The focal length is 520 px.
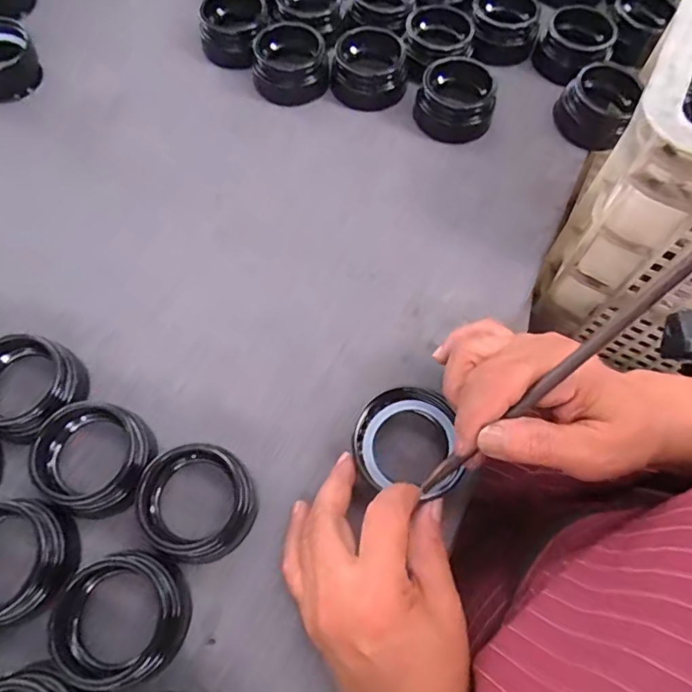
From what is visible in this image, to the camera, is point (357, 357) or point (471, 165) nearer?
point (357, 357)

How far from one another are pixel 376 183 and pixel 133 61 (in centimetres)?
28.2

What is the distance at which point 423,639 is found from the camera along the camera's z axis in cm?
23.8

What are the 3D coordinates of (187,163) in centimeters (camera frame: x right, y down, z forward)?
(-13.9, -16.0, 45.3)

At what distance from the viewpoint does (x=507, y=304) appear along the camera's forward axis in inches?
14.96

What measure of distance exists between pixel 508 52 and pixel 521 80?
0.029 m

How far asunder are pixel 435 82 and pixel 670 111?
0.202 meters

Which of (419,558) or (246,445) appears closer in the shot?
(419,558)

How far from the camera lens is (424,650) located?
237mm

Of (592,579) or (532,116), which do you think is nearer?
(592,579)

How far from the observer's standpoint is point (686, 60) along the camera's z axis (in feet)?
1.079

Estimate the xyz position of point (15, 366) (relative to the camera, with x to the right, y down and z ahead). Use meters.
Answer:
(-0.227, 0.014, 0.352)

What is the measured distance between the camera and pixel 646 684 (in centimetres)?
17.4

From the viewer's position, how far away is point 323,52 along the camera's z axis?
46.5 centimetres

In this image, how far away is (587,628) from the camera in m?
0.213

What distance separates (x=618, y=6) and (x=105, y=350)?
22.09 inches

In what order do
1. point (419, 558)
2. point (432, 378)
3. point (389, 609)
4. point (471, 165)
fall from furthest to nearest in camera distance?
1. point (471, 165)
2. point (432, 378)
3. point (419, 558)
4. point (389, 609)

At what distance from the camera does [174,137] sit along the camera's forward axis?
0.469 m

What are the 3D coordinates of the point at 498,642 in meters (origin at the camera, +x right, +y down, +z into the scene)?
(0.072, 0.140, 0.243)

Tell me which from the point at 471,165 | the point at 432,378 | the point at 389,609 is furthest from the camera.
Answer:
the point at 471,165

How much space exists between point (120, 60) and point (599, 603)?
582mm

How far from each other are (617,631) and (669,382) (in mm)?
163

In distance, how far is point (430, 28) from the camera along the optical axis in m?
0.483
